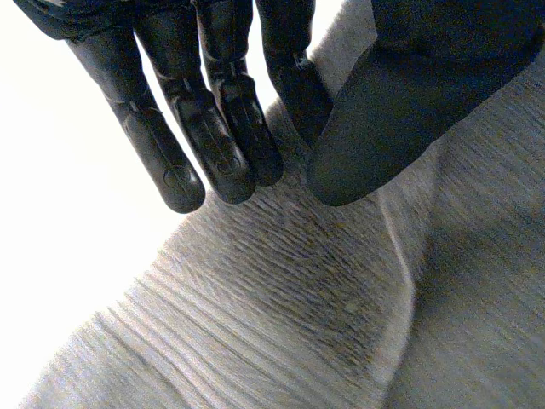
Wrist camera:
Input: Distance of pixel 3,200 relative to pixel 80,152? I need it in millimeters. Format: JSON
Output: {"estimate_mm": 120}
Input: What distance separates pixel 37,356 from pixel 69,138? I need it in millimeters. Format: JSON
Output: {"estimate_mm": 320}
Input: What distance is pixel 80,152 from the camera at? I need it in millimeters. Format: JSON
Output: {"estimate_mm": 512}
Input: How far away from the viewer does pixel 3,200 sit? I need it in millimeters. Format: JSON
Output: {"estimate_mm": 458}
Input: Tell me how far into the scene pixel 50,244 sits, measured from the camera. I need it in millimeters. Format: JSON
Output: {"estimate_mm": 486}
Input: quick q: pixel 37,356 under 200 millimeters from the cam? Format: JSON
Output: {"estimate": false}
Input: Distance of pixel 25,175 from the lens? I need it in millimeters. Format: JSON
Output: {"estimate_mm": 473}
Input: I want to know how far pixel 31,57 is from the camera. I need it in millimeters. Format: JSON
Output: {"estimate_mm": 483}
